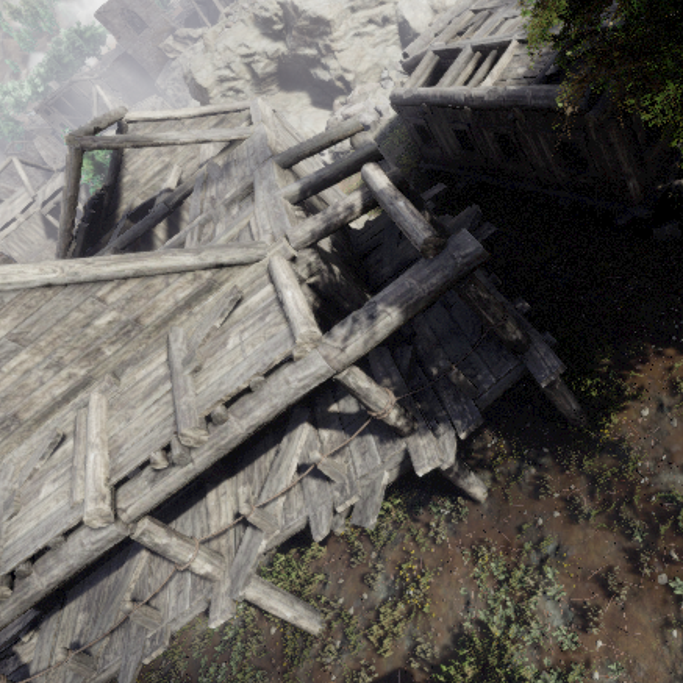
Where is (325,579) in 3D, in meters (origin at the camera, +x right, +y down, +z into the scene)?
(-0.25, 5.09, 11.65)

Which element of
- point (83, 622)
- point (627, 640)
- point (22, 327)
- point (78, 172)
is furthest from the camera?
point (78, 172)

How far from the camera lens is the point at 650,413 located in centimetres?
868

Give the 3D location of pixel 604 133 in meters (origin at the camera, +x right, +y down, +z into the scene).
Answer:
(5.40, -4.27, 9.31)

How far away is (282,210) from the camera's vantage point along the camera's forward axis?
10067 millimetres

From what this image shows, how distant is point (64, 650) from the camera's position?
10088 mm

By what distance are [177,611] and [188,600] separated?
10.1 inches

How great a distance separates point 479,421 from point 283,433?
14.6ft

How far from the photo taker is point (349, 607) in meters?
10.9

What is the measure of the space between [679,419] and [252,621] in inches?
396

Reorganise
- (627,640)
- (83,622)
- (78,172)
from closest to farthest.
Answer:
(627,640), (83,622), (78,172)

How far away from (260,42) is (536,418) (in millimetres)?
26260

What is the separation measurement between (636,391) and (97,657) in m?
11.1

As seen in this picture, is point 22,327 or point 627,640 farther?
point 22,327

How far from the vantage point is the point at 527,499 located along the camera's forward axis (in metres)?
9.48

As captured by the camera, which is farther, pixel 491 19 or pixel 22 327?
pixel 491 19

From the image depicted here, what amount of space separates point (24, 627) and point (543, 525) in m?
11.3

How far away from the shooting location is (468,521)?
10034 millimetres

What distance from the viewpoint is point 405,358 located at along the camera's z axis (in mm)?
9787

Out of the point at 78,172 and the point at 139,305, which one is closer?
the point at 139,305

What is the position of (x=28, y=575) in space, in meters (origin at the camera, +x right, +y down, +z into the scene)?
(-4.90, 3.66, 9.13)

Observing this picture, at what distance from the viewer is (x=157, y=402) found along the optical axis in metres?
8.90

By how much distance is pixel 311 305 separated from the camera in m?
9.74
